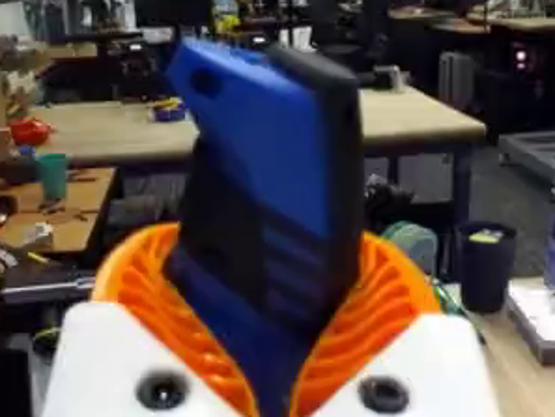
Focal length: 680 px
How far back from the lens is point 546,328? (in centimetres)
80.6

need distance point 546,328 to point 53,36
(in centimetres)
426.7

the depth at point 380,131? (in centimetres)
219.5

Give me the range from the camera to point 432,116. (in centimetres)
235.8

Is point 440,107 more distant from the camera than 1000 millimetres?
Yes.

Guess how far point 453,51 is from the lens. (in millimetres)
4947

